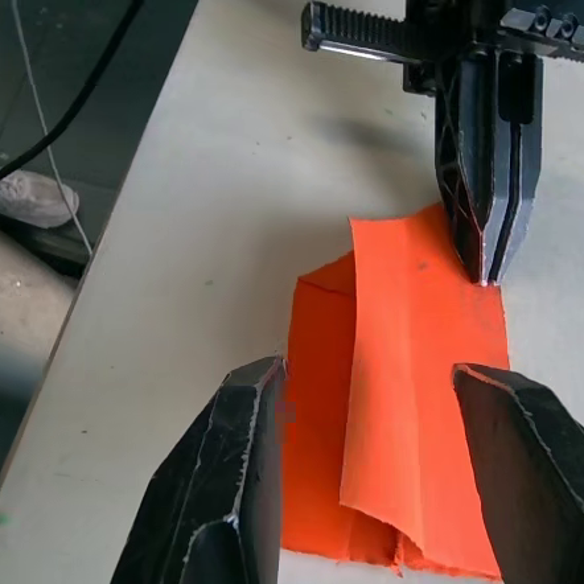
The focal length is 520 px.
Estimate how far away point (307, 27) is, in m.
0.166
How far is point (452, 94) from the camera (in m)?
0.162
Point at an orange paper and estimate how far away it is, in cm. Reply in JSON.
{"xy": [378, 474], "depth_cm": 11.9}
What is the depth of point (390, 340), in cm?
14.5
